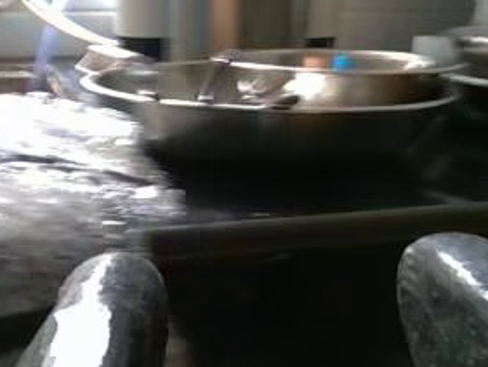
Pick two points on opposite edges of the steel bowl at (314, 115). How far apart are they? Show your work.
Actual size ≈ 14.0 cm
Endpoints: (112, 106), (433, 121)
Size in pixels = sqrt((433 - 112)^2 + (121 - 106)^2) = 321 px
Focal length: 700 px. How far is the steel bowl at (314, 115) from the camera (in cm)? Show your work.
Distance = focal length * actual size / size in pixels = 700 * 14.0 / 321 = 30.5 cm
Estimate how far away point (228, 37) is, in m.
0.511
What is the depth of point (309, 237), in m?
0.251
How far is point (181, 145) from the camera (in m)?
0.287
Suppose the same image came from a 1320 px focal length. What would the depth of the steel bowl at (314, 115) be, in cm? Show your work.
Distance = focal length * actual size / size in pixels = 1320 * 14.0 / 321 = 57.6 cm
